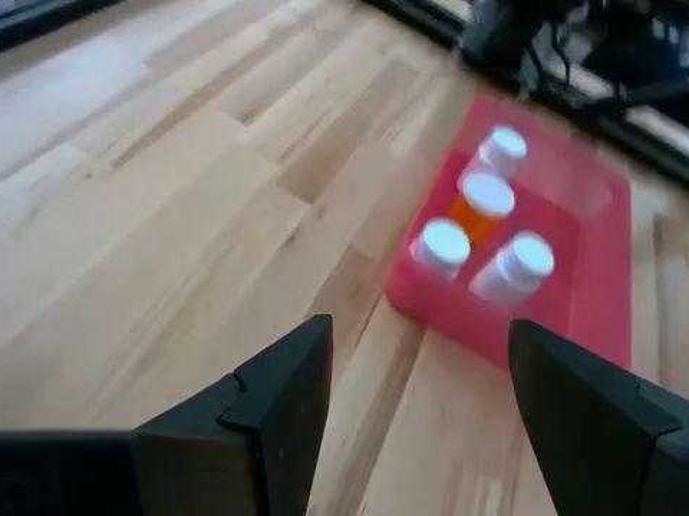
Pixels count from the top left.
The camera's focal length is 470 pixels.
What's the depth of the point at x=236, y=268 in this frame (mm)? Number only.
350
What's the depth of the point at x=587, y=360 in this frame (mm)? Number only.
79
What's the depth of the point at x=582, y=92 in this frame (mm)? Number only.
638
